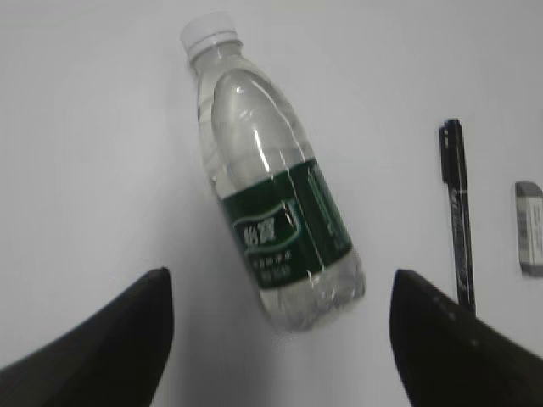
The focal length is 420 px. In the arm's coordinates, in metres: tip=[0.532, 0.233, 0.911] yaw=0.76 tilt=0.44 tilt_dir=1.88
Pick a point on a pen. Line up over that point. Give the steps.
Pen: at (457, 216)
Going straight down, the gripper lands at: (230, 250)
Offset right in the image ≈ 0.153 m
Offset up in the image ≈ 0.022 m
Image right, in the arm's axes = (cos(yaw), sin(yaw)) = (cos(0.76), sin(0.76)) = (0.725, 0.689)
Image up, in the arm's axes = (-sin(yaw), cos(yaw)) = (-0.689, 0.725)
Move = offset right × image right + offset up × image up = 0.153 × (0.725, 0.689) + 0.022 × (-0.689, 0.725) = (0.096, 0.121) m
Goal = tip + move = (0.532, 0.233) + (0.096, 0.121) = (0.628, 0.354) m
Distance to move = √(0.096² + 0.121²) = 0.154 m
Lined up before moving (within 0.02 m)? 0.154 ≥ 0.02, so no
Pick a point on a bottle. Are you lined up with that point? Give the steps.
Bottle: at (271, 213)
Going straight down, the gripper lands at: (230, 250)
Offset right in the image ≈ 0.016 m
Offset up in the image ≈ 0.025 m
Image right, in the arm's axes = (cos(yaw), sin(yaw)) = (cos(0.76), sin(0.76)) = (0.725, 0.689)
Image up, in the arm's axes = (-sin(yaw), cos(yaw)) = (-0.689, 0.725)
Move = offset right × image right + offset up × image up = 0.016 × (0.725, 0.689) + 0.025 × (-0.689, 0.725) = (-0.006, 0.029) m
Goal = tip + move = (0.532, 0.233) + (-0.006, 0.029) = (0.526, 0.262) m
Distance to move = √((-0.006)² + 0.029²) = 0.030 m
Lined up (within 0.02 m)? 0.030 ≥ 0.02, so no
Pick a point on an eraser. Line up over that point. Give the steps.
Eraser: at (528, 240)
Going straight down, the gripper lands at: (230, 250)
Offset right in the image ≈ 0.204 m
Offset up in the image ≈ 0.005 m
Image right, in the arm's axes = (cos(yaw), sin(yaw)) = (cos(0.76), sin(0.76)) = (0.725, 0.689)
Image up, in the arm's axes = (-sin(yaw), cos(yaw)) = (-0.689, 0.725)
Move = offset right × image right + offset up × image up = 0.204 × (0.725, 0.689) + 0.005 × (-0.689, 0.725) = (0.144, 0.144) m
Goal = tip + move = (0.532, 0.233) + (0.144, 0.144) = (0.676, 0.377) m
Distance to move = √(0.144² + 0.144²) = 0.204 m
Lined up before moving (within 0.02 m)? 0.204 ≥ 0.02, so no
